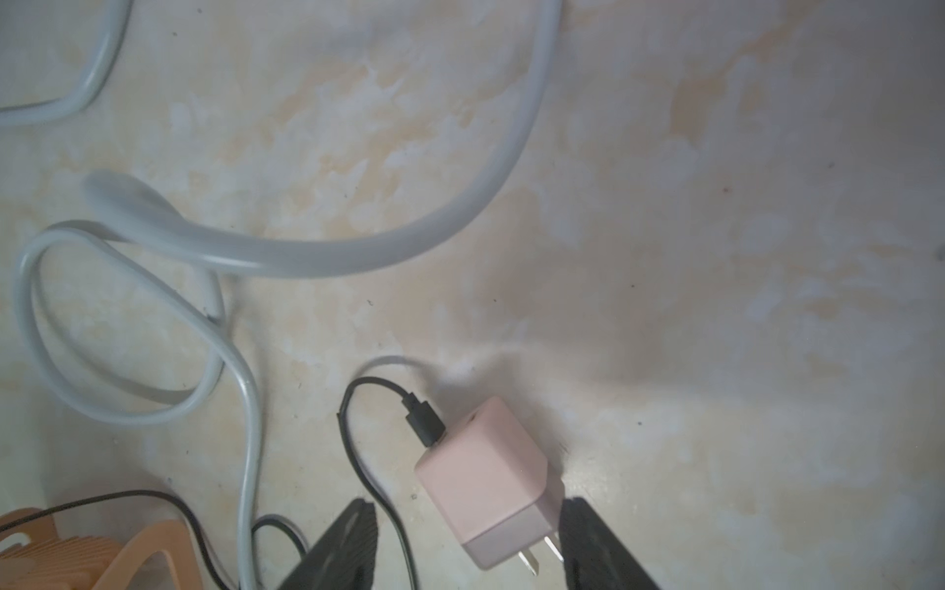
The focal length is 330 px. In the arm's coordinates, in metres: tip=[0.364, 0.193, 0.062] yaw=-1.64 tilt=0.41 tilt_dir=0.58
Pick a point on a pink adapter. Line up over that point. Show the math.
Pink adapter: at (487, 480)
Spot straight below the gripper: (484, 459)
Gap right in the picture ≈ 0.001 m
Gap up in the picture ≈ -0.007 m
Picture right, in the arm's axes = (cos(yaw), sin(yaw)) = (cos(-1.64), sin(-1.64)) = (-0.069, -0.998)
Picture up, in the arm's axes = (-sin(yaw), cos(yaw)) = (0.998, -0.069)
Move = gap right × picture right + gap up × picture up = 0.001 × (-0.069, -0.998) + (-0.007) × (0.998, -0.069) = (-0.007, -0.001) m
Target = tip + move = (0.364, 0.193) + (-0.007, -0.001) = (0.357, 0.192) m
Distance to move = √((-0.007)² + (-0.001)²) = 0.007 m
Lined up before moving (within 0.02 m)? 0.007 < 0.02, so yes
